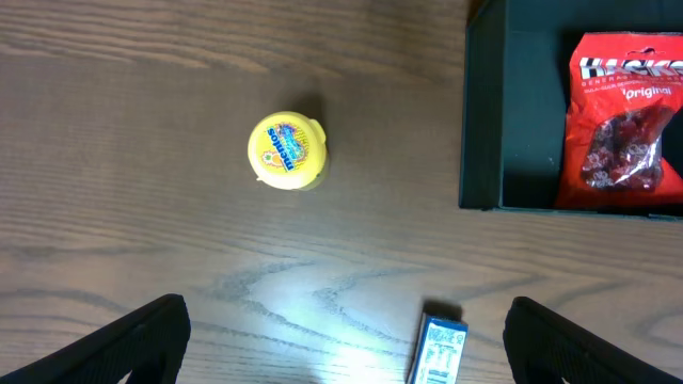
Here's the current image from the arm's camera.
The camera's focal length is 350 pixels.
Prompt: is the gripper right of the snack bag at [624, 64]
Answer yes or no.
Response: No

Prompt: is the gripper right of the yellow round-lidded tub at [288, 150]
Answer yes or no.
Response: Yes

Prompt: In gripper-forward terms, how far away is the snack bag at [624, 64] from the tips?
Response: Approximately 24.4 cm

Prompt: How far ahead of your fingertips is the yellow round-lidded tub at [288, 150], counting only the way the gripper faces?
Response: Approximately 16.2 cm

